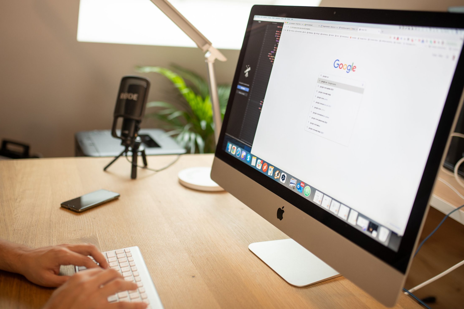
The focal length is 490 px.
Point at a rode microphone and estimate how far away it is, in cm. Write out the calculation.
Location: (131, 117)
Edges: (131, 177), (133, 76)
Size in pixels = √((133 - 131)² + (177 - 76)²) = 101 px
Actual size ≈ 29.2 cm
Depth = focal length · actual size / size in pixels = 490 · 29.2 / 101 = 141.7 cm
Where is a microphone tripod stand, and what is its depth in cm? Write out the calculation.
Location: (135, 153)
Edges: (105, 170), (141, 139)
Size in pixels = √((141 - 105)² + (170 - 139)²) = 48 px
Actual size ≈ 14.0 cm
Depth = focal length · actual size / size in pixels = 490 · 14.0 / 48 = 142.9 cm
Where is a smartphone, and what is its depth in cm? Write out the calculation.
Location: (90, 200)
Edges: (61, 206), (119, 194)
Size in pixels = √((119 - 61)² + (206 - 194)²) = 59 px
Actual size ≈ 14.9 cm
Depth = focal length · actual size / size in pixels = 490 · 14.9 / 59 = 123.7 cm
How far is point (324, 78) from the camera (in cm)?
98.2
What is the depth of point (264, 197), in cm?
109.8
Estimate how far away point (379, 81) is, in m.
0.896
